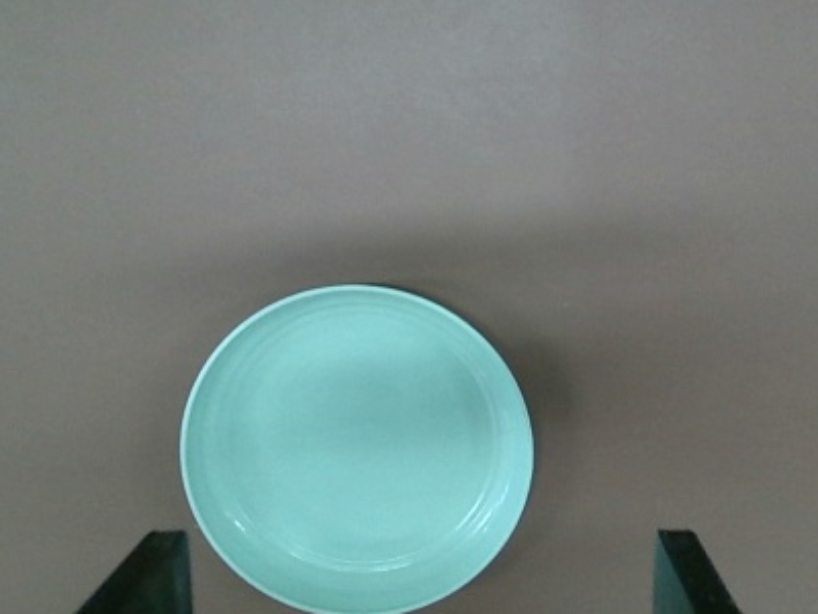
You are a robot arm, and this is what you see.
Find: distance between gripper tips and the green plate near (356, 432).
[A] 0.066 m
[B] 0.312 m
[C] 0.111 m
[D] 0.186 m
B
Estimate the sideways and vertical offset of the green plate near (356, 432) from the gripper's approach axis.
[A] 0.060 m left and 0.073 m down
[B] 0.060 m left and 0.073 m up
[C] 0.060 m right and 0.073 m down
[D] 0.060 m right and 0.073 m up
A
